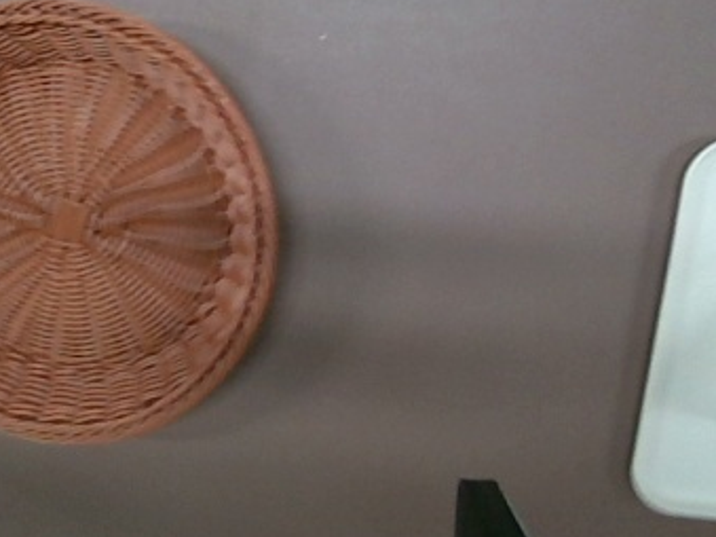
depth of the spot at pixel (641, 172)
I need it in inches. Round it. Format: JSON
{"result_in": 22}

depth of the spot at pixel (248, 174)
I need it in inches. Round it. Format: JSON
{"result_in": 20}

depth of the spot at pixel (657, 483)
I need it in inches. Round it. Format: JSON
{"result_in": 24}

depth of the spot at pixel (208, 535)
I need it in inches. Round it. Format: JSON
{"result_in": 25}

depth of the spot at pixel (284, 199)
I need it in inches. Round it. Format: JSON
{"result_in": 22}

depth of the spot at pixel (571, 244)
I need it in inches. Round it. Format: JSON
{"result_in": 22}

